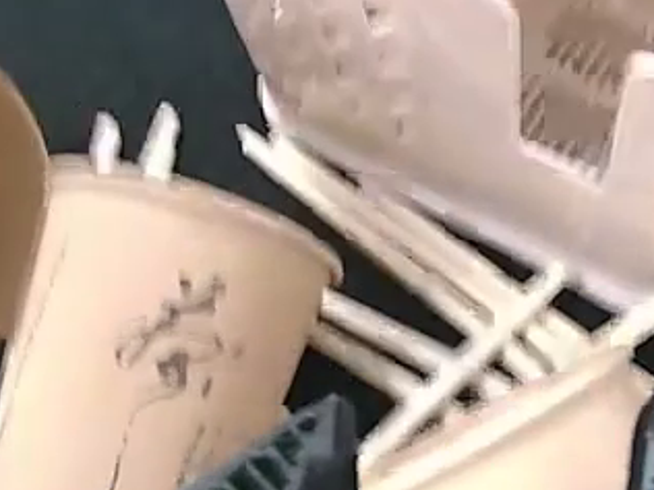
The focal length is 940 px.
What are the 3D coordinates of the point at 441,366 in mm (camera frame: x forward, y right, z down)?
(246, 30, 32)

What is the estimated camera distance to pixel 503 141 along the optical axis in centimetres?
21.4

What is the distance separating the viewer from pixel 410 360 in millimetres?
251

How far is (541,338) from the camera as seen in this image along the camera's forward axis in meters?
0.243

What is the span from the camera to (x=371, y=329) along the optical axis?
255mm

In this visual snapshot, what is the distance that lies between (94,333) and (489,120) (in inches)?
3.81

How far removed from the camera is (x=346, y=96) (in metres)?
0.237

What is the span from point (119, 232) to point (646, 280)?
13.2 centimetres

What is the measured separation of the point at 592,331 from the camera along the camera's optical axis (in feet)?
0.811

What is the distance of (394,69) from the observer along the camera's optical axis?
0.698 feet

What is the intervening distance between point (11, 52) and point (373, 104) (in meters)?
0.137

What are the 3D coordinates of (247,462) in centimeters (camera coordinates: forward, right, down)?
(12.0, -1.0, 2.8)

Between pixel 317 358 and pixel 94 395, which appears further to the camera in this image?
pixel 317 358

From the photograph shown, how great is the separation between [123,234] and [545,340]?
0.112 metres

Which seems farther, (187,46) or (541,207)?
(187,46)

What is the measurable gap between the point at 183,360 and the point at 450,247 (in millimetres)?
94

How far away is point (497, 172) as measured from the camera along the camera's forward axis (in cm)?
22.9

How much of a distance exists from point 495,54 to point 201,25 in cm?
14.2

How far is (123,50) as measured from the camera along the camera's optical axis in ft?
0.998

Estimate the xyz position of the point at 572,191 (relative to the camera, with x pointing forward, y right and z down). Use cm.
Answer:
(21.7, 5.7, -1.3)
